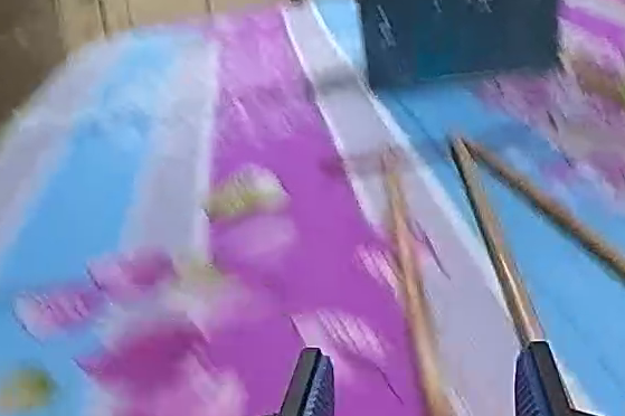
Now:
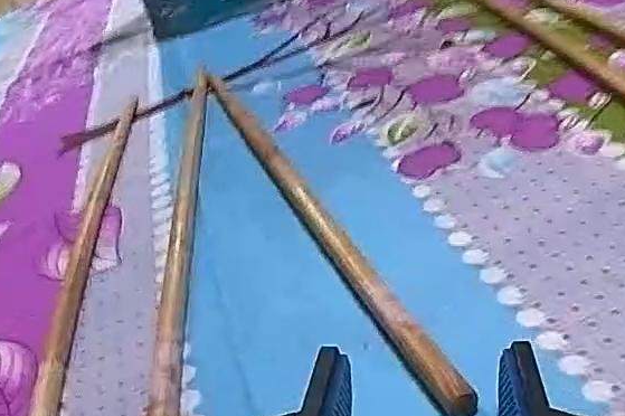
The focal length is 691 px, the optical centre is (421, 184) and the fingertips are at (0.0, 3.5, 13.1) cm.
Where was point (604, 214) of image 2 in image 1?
out of view
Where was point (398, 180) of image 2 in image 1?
out of view
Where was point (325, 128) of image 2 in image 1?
[594, 203]
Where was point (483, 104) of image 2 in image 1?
out of view
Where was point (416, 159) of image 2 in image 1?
out of view
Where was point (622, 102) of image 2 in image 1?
out of view
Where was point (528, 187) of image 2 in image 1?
out of view
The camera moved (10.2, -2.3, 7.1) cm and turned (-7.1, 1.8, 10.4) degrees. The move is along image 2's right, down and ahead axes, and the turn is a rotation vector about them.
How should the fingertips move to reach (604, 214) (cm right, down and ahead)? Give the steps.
Match in image 1: out of view, so can't triangulate
Estimated depth ≈ 17.4 cm
Right of the camera = (x − centre x) × depth / focal length = (604 − 421) × 17.4 / 691 = 4.6 cm
Down from the camera = (y − centre y) × depth / focal length = (214 − 184) × 17.4 / 691 = 0.8 cm
Offset = (right, down, depth) − fingertips = (4.6, 0.8, 17.4) − (0.0, 3.5, 13.1) = (4.6, -2.7, 4.3) cm
Between the fingers? no
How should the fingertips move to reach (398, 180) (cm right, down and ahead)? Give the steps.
Match in image 1: out of view, so can't triangulate
Estimated depth ≈ 20.8 cm
Right of the camera = (x − centre x) × depth / focal length = (398 − 421) × 20.8 / 691 = -0.7 cm
Down from the camera = (y − centre y) × depth / focal length = (180 − 184) × 20.8 / 691 = -0.1 cm
Offset = (right, down, depth) − fingertips = (-0.7, -0.1, 20.8) − (0.0, 3.5, 13.1) = (-0.7, -3.6, 7.7) cm
Between the fingers? no
